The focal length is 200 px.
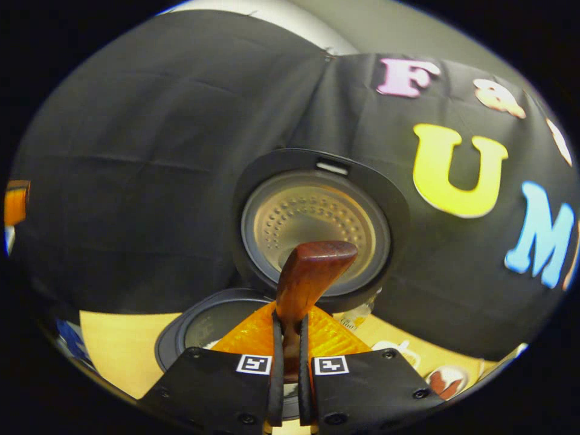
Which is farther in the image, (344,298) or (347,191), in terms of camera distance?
(344,298)

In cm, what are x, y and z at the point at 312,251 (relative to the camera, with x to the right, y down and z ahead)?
(0.9, 1.6, 7.9)

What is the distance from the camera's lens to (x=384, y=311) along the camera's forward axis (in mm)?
553

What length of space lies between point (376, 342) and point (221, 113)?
3.363ft

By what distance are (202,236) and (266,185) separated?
620 millimetres

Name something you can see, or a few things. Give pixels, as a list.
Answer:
- table (115, 344)

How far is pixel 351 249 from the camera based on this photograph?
0.082 metres

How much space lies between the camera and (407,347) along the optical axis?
358mm

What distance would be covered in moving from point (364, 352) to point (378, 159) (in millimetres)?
700

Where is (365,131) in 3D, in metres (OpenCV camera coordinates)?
(0.299, -0.393, 0.659)

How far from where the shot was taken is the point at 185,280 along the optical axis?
2.395ft

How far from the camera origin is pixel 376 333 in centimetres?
43.3

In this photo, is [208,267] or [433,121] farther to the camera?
[208,267]

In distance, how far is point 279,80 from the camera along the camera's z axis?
69.5 cm

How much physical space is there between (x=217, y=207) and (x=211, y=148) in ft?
0.879

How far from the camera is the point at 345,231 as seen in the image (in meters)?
0.228

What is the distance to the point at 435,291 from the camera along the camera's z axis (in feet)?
1.478

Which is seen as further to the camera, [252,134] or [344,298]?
[252,134]
